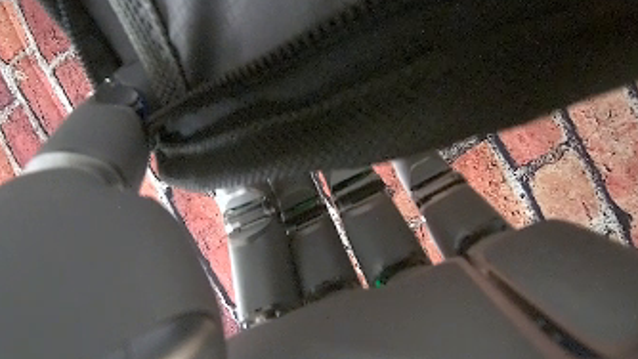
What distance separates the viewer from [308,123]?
3.54 inches

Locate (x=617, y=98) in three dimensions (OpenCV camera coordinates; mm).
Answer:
(317, -79, 491)

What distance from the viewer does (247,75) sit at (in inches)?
3.47

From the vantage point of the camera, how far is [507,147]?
1.669 feet

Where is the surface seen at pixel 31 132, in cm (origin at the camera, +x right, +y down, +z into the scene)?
(-45.5, -6.8, 63.1)

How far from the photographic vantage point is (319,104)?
0.089 m

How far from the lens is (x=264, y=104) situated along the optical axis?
91 mm

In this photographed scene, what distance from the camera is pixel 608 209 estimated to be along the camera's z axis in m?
0.508

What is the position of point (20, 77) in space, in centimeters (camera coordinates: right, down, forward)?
(-46.9, -14.7, 62.5)

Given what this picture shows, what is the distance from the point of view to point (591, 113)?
0.495 m

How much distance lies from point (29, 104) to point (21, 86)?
0.090 ft

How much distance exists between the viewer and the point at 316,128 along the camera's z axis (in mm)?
90

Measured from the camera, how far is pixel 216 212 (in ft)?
1.971
